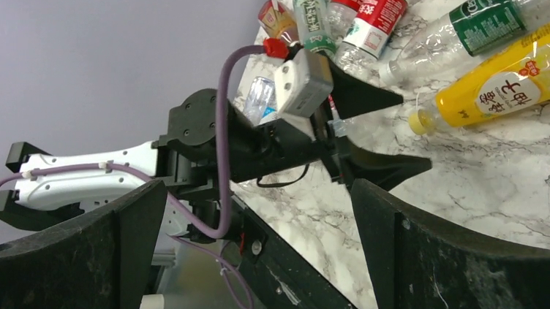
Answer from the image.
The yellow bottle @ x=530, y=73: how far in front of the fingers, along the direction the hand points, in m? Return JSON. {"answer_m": 0.153}
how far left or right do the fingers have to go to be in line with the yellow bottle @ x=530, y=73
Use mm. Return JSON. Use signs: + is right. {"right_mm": 250}
